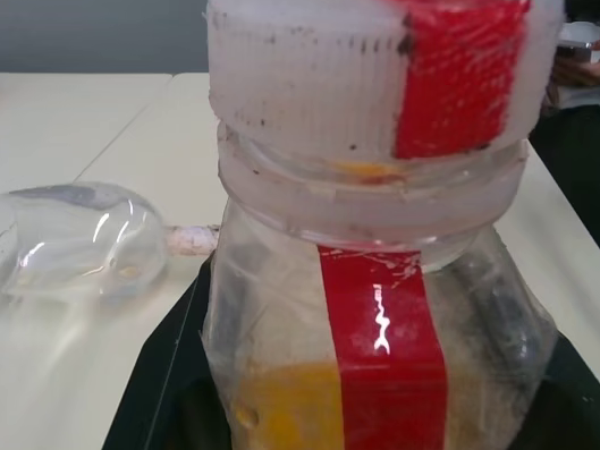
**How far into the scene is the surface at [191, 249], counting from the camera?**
Its depth is about 26.4cm.

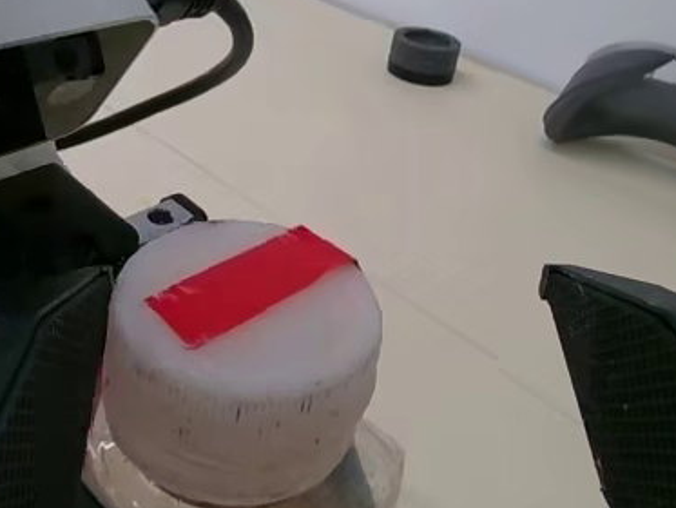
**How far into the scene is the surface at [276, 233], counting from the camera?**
Its depth is about 11.4cm.

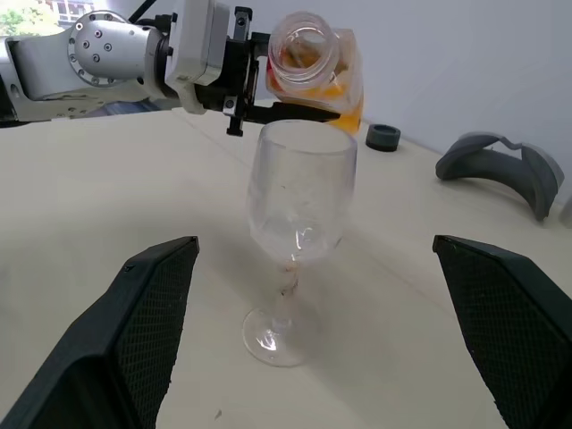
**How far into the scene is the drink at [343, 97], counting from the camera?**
Its depth is about 24.5cm.

